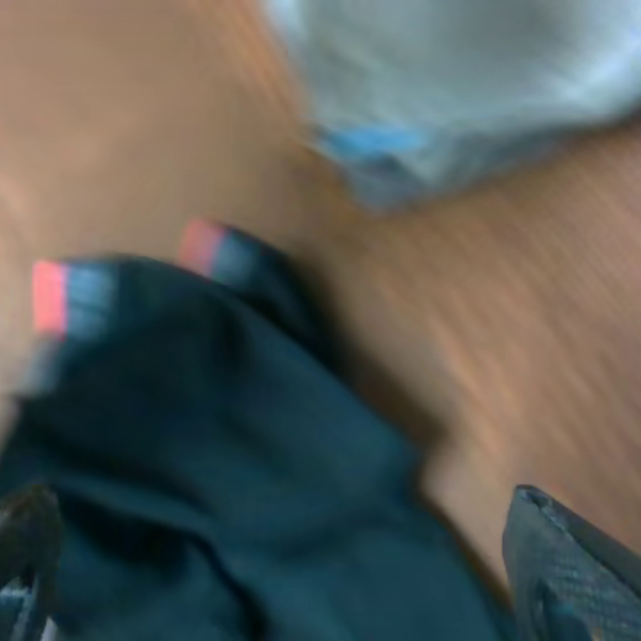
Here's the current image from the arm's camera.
Operator: Is the black cloth located at (200,465) at a distance of less than 8 centimetres from the tips of the gripper fingers? True or false?
Robot: false
